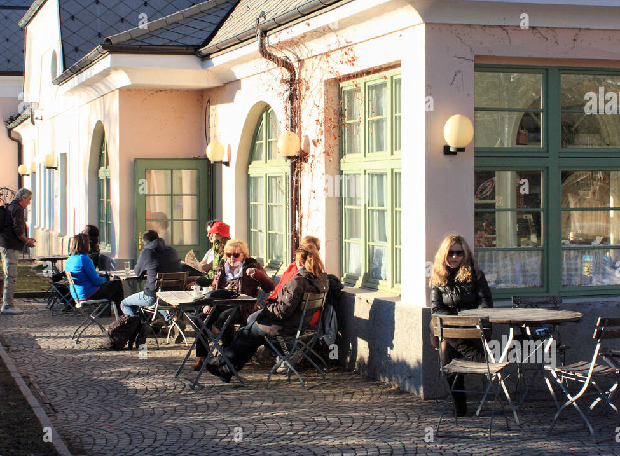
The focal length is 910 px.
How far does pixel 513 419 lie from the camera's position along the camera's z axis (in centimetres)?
737

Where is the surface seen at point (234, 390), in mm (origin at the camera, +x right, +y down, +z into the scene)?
(-707, 1536, 8659)

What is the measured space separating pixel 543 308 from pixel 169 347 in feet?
16.4

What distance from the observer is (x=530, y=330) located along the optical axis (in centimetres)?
708

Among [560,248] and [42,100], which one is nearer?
[560,248]

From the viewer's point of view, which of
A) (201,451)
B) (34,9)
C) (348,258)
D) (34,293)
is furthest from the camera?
(34,9)

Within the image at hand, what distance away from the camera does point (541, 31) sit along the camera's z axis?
8323 mm

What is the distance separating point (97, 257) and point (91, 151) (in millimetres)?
2713

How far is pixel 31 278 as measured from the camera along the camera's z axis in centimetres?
1956

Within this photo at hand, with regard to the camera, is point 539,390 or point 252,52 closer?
point 539,390

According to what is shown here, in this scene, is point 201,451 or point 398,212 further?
point 398,212

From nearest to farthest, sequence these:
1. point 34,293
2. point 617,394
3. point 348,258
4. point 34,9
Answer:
1. point 617,394
2. point 348,258
3. point 34,293
4. point 34,9

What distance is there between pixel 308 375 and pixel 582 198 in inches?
127

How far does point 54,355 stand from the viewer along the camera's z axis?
1058 centimetres

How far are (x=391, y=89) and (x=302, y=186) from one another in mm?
2068

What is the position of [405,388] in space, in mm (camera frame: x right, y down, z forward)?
(875, 1470, 8373)

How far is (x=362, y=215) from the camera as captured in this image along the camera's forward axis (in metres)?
9.71

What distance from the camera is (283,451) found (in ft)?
21.5

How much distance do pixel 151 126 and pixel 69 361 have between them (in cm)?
497

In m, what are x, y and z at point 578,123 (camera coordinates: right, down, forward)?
(2.58, -1.00, 8.68)

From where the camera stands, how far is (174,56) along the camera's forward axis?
508 inches

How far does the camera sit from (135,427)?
7.29 metres

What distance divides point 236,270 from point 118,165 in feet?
15.0
